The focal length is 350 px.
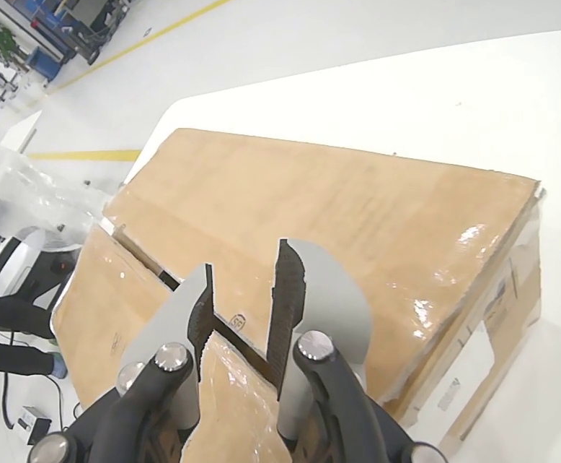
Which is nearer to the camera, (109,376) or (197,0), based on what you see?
(109,376)

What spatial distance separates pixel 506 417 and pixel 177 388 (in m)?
0.250

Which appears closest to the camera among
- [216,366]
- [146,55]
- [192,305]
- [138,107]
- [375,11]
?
[192,305]

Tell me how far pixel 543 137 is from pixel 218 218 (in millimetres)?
287

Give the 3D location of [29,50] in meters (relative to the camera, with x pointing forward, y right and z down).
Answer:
(5.035, -3.827, -2.759)

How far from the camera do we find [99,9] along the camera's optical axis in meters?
4.719

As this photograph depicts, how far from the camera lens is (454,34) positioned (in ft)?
4.290

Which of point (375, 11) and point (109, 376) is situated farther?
point (375, 11)

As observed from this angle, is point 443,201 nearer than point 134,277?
Yes

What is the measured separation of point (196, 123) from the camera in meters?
0.699

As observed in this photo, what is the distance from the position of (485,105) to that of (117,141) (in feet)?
9.330

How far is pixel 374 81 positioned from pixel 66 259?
85.82 inches

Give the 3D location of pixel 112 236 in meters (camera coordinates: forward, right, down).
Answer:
(0.298, -0.154, 0.005)

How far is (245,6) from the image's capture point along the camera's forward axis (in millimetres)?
2494

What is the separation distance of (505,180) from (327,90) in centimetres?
40.7

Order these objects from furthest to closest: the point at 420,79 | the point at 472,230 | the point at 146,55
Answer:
the point at 146,55
the point at 420,79
the point at 472,230

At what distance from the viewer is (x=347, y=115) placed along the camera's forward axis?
0.463m

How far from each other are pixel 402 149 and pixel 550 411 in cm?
26.7

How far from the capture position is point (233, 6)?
2628mm

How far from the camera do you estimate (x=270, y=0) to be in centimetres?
231.2

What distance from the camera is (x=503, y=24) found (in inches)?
47.58

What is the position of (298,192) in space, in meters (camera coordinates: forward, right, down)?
(0.199, 0.008, -0.021)

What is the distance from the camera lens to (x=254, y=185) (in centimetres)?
22.5
